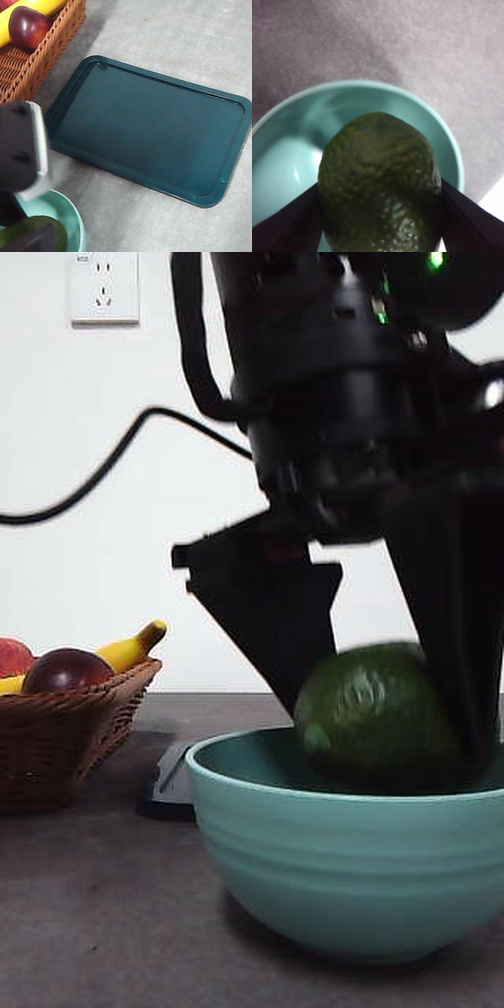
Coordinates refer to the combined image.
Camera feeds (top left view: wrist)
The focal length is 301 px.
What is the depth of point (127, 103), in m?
0.431
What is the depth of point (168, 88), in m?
0.435
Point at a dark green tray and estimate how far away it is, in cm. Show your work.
Pixel: (147, 126)
Endpoints: (60, 91), (238, 158)
Apparent size = √((238 − 60)² + (158 − 91)²) = 190 px
Physical size ≈ 27.5 cm
Depth = focal length × physical size / apparent size = 301 × 27.5 / 190 = 43.6 cm
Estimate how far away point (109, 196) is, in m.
0.377
